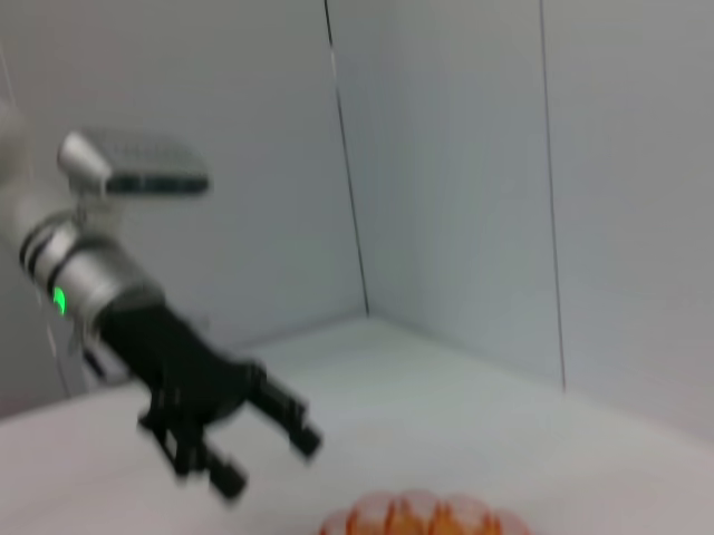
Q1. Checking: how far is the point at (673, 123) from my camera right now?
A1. Around 485 mm.

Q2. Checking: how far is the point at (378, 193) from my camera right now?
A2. Around 883 mm.

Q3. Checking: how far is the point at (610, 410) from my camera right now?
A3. Around 563 mm.

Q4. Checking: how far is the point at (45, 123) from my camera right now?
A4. Around 759 mm.

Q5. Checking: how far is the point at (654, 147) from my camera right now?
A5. Around 505 mm.

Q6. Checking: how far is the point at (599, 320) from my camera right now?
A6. Around 593 mm.

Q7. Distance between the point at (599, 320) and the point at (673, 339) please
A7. Close to 71 mm.

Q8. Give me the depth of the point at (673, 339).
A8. I'd estimate 532 mm.

